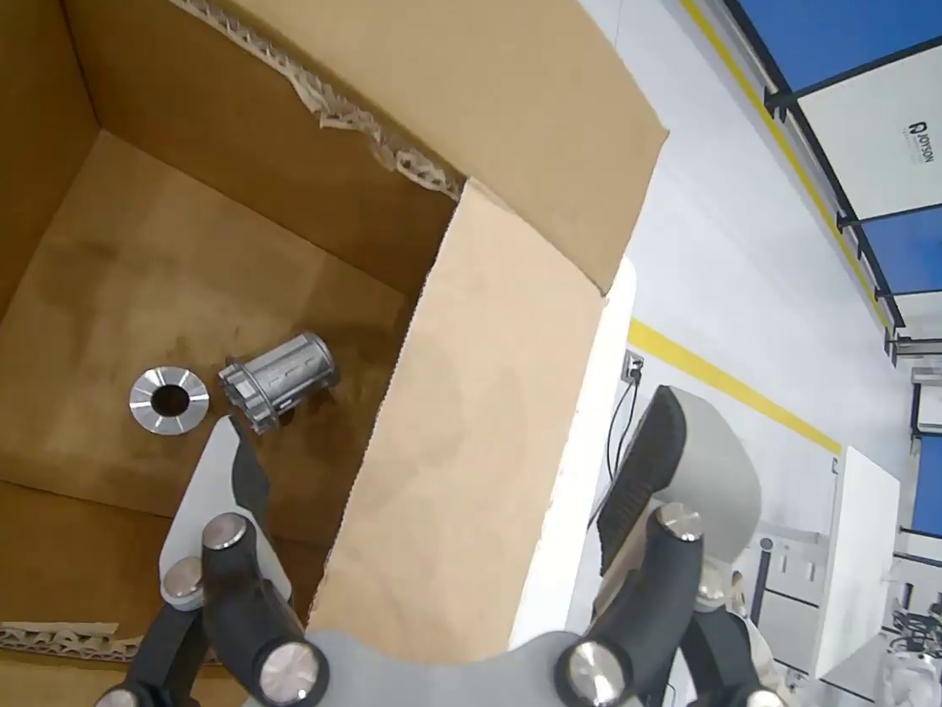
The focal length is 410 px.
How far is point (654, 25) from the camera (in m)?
1.559
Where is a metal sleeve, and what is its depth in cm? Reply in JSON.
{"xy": [279, 381], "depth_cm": 26.9}
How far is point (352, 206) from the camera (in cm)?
25.2
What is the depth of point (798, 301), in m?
2.276
